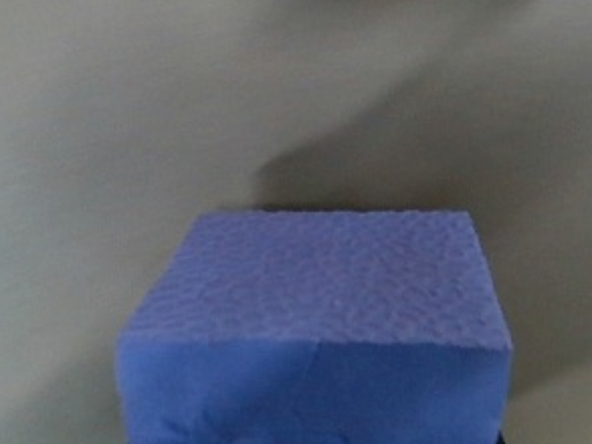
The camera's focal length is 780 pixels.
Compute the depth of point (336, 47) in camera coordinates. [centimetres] 17.0 centimetres
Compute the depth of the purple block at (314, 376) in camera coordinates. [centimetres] 11.8 centimetres
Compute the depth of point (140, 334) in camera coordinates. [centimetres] 12.0 centimetres
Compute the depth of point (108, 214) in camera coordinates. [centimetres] 18.9 centimetres
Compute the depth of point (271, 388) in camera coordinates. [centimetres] 11.9 centimetres
